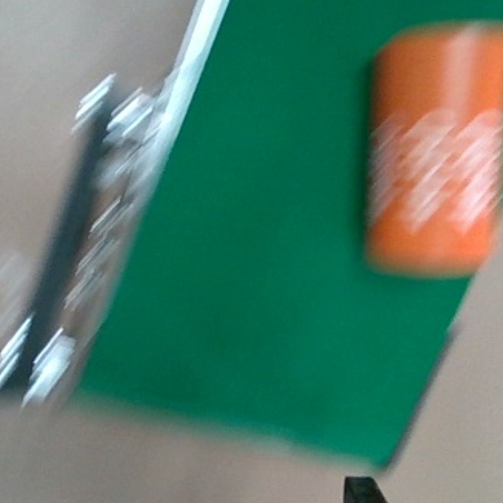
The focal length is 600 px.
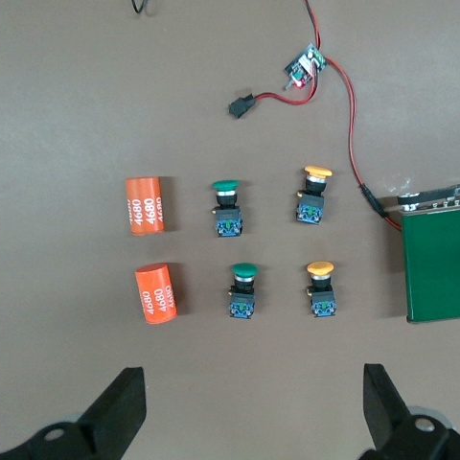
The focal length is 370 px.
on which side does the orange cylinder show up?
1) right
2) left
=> 2) left
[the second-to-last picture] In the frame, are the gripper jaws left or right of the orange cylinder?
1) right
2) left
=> 2) left
